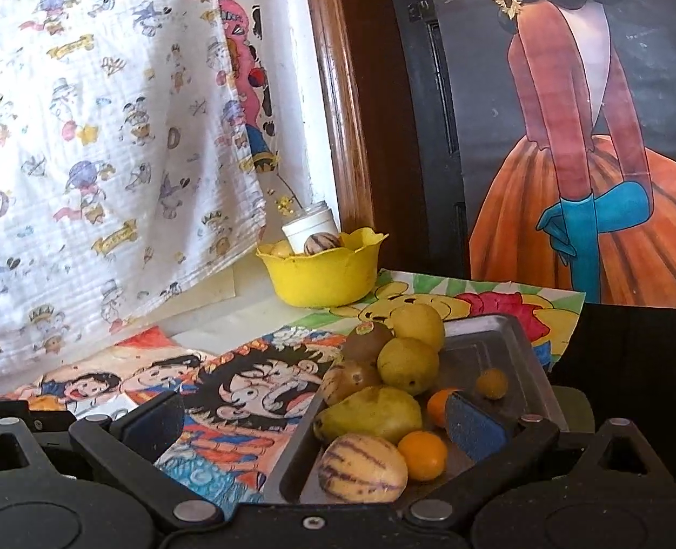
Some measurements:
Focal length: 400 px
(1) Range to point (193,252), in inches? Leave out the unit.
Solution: 23.2
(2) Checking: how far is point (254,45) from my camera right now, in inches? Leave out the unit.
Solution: 26.6
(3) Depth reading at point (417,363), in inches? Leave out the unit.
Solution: 12.8
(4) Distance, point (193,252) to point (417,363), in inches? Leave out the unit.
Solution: 15.9
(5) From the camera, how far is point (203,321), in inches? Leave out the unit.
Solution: 24.8
